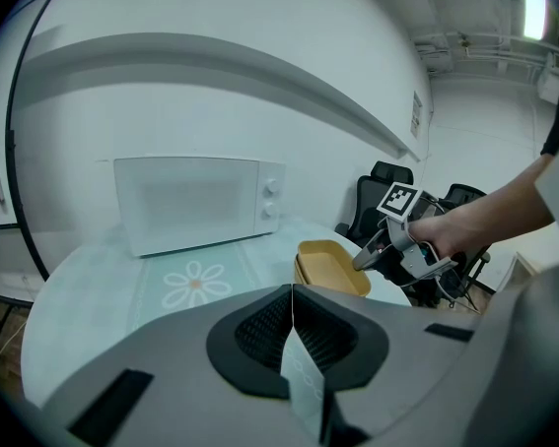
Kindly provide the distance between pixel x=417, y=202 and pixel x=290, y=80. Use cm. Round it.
88

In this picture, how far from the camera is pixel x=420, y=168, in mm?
1779

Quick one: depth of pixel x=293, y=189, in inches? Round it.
37

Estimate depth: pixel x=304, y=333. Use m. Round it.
0.09

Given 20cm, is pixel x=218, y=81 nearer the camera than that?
Nope.

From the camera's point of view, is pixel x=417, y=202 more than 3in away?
Yep.

